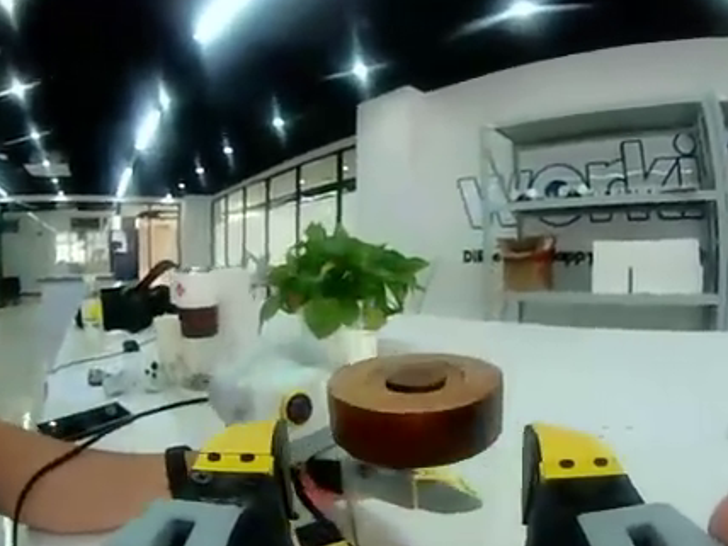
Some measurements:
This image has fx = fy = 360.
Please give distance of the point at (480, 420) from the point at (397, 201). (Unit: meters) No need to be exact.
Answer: 3.30 meters
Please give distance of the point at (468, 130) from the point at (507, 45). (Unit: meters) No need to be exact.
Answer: 0.86 meters
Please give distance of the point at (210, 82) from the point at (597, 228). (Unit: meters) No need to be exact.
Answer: 3.75 meters
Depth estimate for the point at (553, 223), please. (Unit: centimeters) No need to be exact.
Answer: 234 centimeters
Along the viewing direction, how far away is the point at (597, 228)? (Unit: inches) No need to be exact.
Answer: 82 inches
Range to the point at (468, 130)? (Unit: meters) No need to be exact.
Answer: 2.87 meters
